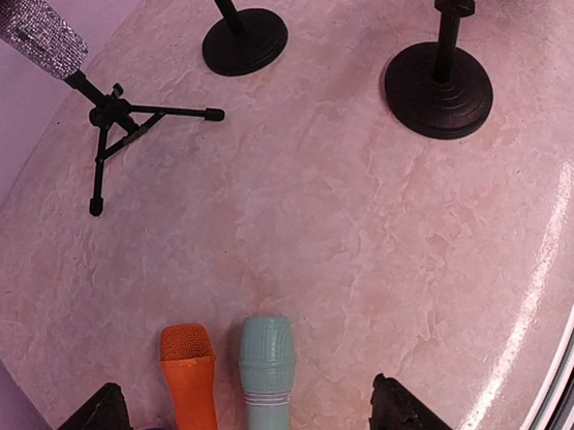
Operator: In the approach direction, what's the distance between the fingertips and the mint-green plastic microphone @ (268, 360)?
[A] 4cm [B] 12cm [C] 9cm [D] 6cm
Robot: B
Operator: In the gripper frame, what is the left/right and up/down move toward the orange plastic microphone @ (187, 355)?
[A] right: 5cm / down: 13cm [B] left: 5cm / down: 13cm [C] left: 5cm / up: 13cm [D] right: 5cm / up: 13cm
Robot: B
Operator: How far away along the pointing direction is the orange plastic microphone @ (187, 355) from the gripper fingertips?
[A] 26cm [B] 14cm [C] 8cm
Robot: B
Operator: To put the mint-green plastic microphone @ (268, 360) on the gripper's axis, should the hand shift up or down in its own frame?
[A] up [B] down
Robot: B
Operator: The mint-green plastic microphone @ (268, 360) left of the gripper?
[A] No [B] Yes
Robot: A
